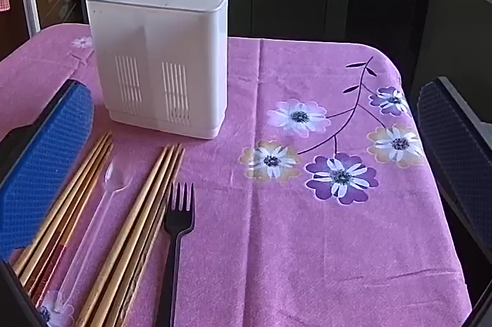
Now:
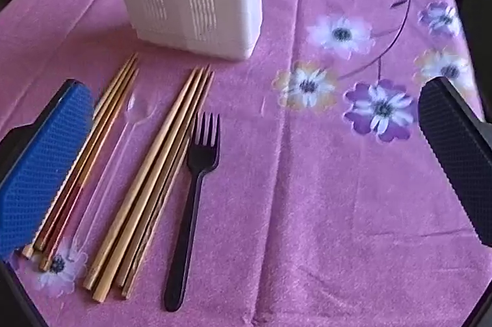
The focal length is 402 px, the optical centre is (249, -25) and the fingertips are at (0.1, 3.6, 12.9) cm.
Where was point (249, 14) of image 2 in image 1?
[217, 97]
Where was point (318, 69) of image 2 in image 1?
[280, 146]
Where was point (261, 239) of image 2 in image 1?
[240, 289]
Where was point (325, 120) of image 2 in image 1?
[290, 188]
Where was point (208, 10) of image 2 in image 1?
[181, 92]
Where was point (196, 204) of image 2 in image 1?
[176, 261]
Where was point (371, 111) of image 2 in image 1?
[330, 179]
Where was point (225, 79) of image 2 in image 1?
[195, 156]
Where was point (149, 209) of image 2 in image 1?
[131, 265]
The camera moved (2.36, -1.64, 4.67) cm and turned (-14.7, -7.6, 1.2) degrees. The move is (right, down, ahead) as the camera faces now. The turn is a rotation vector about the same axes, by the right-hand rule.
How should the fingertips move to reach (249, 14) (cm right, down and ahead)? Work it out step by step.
In image 1: (217, 97)
Lens distortion: too large to triangulate
Depth ≈ 37.0 cm
Right of the camera = (x - centre x) * depth / focal length = (249 - 249) * 37.0 / 402 = 0.0 cm
Down from the camera = (y - centre y) * depth / focal length = (14 - (-25)) * 37.0 / 402 = 3.6 cm
Offset = (right, down, depth) - fingertips = (0.0, 3.6, 37.0) - (0.1, 3.6, 12.9) = (-0.1, 0.0, 24.1) cm
Between the fingers? no
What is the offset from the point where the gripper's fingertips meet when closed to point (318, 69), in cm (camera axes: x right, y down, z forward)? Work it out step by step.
In image 1: (280, 146)
Lens distortion: too large to triangulate
Depth ≈ 38.2 cm
Right of the camera ≈ 6.8 cm
Down from the camera ≈ 9.2 cm
Offset = (right, down, depth) - fingertips = (6.8, 9.2, 38.2) - (0.1, 3.6, 12.9) = (6.7, 5.6, 25.3) cm
Between the fingers? no
